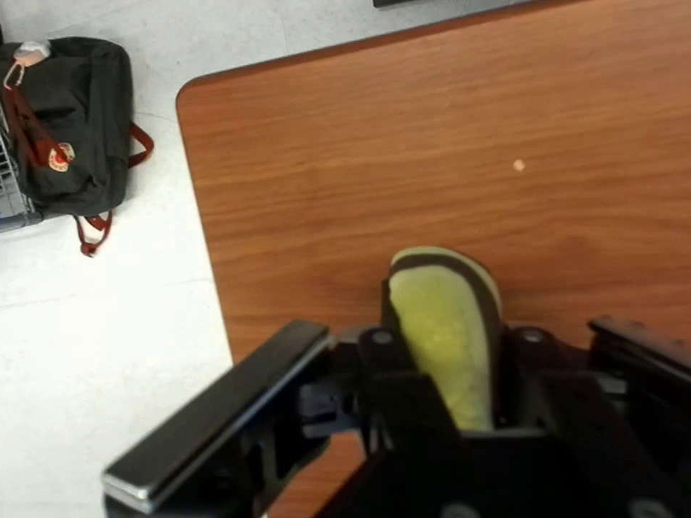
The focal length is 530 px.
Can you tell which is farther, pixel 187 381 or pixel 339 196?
pixel 187 381

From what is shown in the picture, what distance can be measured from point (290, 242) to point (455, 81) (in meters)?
0.13

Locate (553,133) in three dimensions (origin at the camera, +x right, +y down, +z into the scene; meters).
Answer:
(0.103, -0.062, 0.263)

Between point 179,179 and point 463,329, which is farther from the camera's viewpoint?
point 179,179

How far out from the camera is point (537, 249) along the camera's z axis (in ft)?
0.92

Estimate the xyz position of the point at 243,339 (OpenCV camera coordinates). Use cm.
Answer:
(-6.6, 5.2, 33.8)

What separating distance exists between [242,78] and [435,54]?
106mm

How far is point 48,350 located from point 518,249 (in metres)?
1.39

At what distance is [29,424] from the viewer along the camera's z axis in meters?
1.42

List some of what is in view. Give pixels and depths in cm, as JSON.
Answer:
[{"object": "plushy", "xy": [444, 324], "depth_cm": 13.2}, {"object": "dark backpack", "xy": [78, 122], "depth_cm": 105.8}]

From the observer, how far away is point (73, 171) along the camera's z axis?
109.1 centimetres

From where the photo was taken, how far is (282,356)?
0.382 ft

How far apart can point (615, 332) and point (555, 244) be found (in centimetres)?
15.9

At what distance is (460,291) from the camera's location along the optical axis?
14.1 cm

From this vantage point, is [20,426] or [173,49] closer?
[173,49]

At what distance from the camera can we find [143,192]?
119.4 centimetres

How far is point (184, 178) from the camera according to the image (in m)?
1.17

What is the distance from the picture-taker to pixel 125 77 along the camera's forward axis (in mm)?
1095
